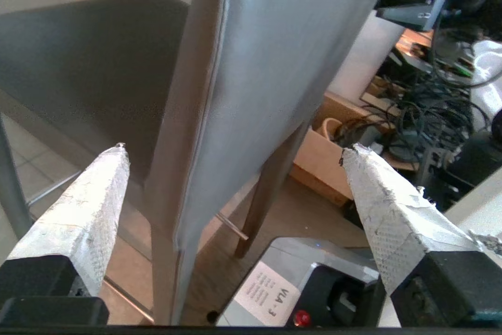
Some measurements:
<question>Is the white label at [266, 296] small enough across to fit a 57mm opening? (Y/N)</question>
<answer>N.</answer>
